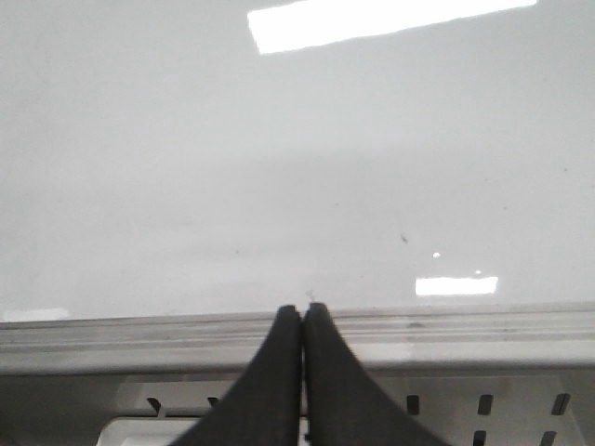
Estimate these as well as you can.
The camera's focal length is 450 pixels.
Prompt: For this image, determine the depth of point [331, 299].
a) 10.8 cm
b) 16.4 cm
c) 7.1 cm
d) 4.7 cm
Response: b

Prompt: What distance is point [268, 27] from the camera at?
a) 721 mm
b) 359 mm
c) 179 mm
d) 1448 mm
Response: c

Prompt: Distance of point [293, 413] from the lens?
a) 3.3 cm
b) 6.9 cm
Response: b

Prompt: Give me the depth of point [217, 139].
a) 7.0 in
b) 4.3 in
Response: a

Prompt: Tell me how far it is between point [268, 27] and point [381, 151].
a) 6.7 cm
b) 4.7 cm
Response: a

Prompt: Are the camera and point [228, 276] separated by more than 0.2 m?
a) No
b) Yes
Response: a

